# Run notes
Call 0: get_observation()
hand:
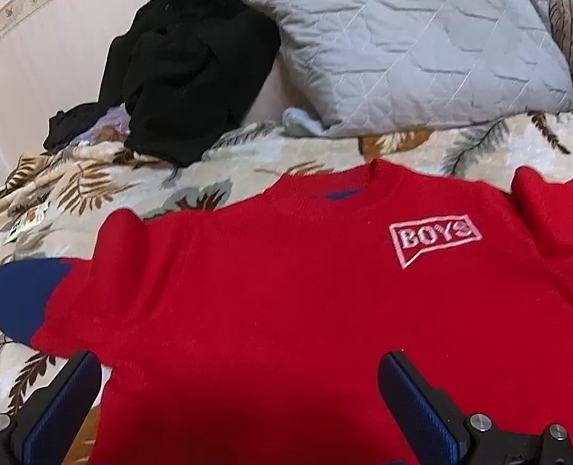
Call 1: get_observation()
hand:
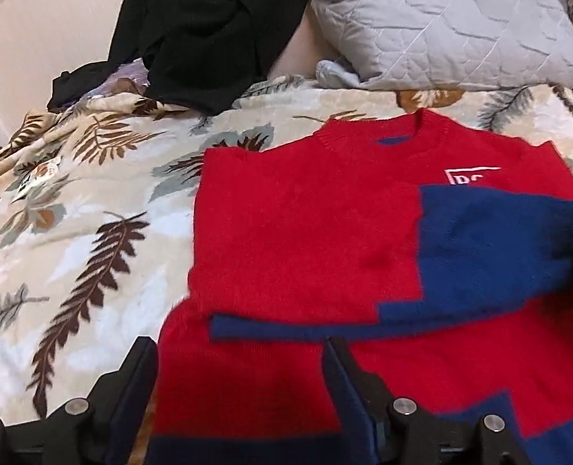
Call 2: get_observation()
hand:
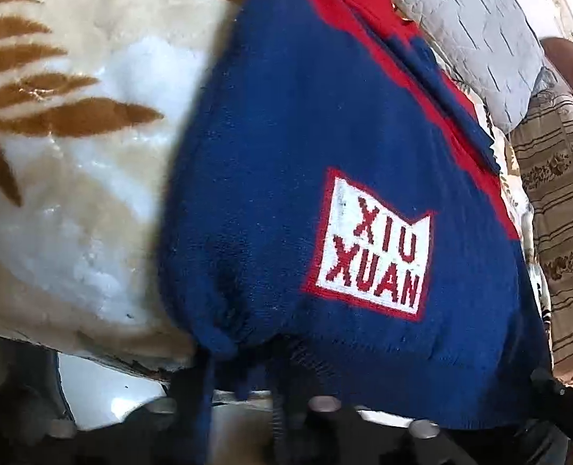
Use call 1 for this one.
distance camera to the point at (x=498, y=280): 6.9 inches
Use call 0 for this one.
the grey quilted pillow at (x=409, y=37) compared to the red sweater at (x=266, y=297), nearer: the red sweater
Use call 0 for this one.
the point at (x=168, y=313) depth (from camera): 9.8 inches
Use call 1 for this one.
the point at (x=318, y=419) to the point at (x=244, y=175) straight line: 8.0 inches
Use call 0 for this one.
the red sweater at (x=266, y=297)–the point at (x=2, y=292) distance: 14.2 inches
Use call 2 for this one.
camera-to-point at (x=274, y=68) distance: 4.1 inches
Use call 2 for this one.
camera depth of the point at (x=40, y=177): 2.7 inches
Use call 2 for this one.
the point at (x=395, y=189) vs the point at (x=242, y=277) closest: the point at (x=242, y=277)
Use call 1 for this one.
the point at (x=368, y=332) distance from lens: 6.9 inches
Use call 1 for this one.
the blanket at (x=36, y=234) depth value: 12.1 inches
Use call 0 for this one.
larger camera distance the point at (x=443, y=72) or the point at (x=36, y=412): the point at (x=443, y=72)
